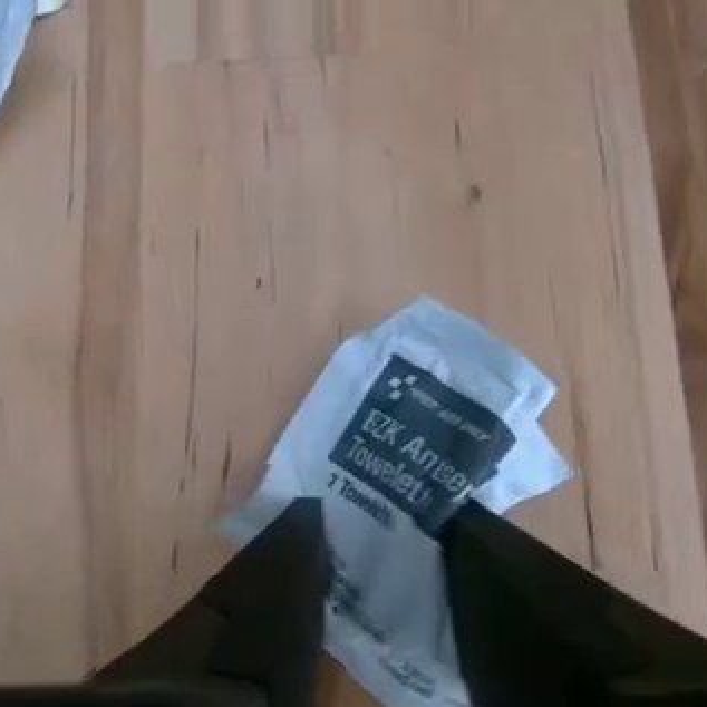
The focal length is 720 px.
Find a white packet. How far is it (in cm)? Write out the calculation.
Location: (427, 482)
Edges: (334, 654), (529, 361)
Span in pixels = sqrt((529 - 334)**2 + (654 - 361)**2) = 352 px
Actual span ~ 4.9 cm
Depth = focal length * actual span / span in pixels = 720 * 4.9 / 352 = 10.0 cm
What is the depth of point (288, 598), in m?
0.072
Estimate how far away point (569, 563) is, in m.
0.080
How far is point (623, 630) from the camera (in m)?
0.065
